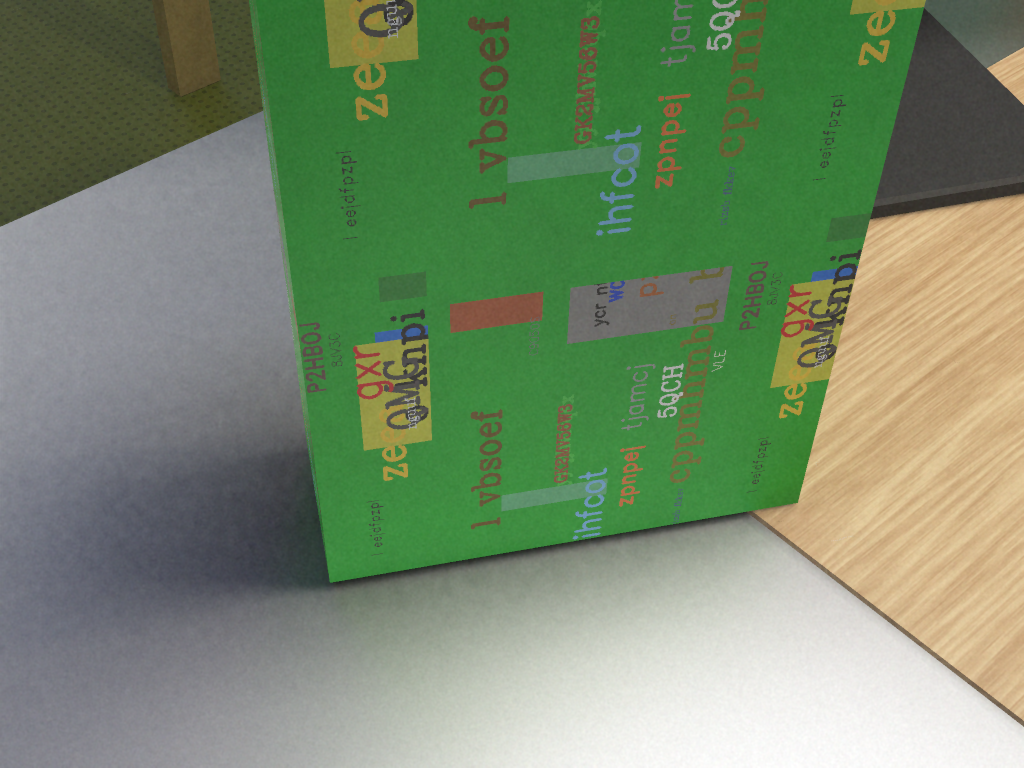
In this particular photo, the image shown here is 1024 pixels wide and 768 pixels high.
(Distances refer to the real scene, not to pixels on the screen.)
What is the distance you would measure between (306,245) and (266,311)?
0.629 feet

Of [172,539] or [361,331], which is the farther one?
[172,539]

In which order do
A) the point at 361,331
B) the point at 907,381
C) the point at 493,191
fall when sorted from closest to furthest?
the point at 493,191 → the point at 361,331 → the point at 907,381

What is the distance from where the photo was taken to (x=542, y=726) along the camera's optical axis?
37.9 cm

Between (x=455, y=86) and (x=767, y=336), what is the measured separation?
0.129 meters

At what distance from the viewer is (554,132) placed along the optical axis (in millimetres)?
314

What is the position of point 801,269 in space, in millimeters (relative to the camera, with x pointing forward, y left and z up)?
(363, -79, 31)

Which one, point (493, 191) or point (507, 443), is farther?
point (507, 443)

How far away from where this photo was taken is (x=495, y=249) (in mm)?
334

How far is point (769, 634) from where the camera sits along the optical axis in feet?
1.322

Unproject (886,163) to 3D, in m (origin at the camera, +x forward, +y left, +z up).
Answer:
(0.563, -0.159, 0.094)

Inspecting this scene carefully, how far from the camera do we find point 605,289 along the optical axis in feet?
1.155

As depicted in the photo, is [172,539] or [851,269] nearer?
[851,269]

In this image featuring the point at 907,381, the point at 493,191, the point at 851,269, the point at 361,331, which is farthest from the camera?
the point at 907,381

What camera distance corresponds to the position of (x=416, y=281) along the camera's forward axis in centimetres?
33.5

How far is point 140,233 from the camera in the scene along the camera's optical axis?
0.540 m

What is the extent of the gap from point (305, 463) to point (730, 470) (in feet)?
0.469

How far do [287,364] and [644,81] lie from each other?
218 mm

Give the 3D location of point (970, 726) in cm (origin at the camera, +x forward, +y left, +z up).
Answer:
(38.1, -13.2, -9.9)

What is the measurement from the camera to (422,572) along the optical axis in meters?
0.418

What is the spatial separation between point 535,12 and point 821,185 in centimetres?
9.7

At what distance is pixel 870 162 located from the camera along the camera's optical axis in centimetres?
34.3

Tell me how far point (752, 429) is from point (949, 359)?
12.4 centimetres
